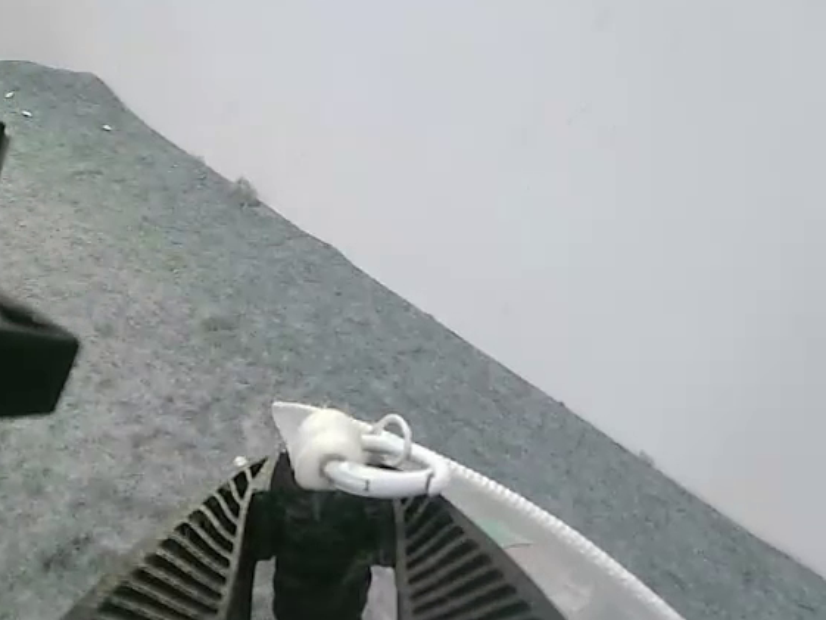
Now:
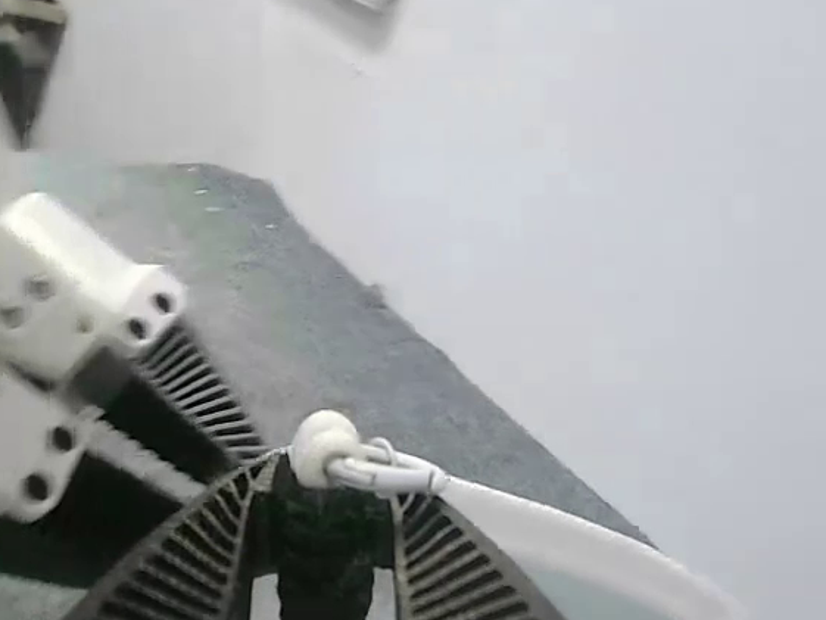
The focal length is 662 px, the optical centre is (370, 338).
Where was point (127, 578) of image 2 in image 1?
on the gripper
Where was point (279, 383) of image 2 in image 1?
[143, 310]
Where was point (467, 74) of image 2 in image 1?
out of view
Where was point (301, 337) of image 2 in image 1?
[163, 252]
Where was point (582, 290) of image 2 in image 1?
[475, 152]
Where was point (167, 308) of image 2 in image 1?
moved
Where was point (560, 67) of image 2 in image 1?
out of view
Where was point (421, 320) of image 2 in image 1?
[302, 213]
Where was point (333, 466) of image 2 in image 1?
moved
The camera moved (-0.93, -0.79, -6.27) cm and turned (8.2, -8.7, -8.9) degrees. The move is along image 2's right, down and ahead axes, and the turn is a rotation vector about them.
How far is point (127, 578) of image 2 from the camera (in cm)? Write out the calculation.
In image 1: it moves with the camera, so can't triangulate
Depth by eye: about 8.9 cm
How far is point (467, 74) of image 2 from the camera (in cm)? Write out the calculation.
In image 1: out of view, so can't triangulate
Depth by eye: about 56.3 cm
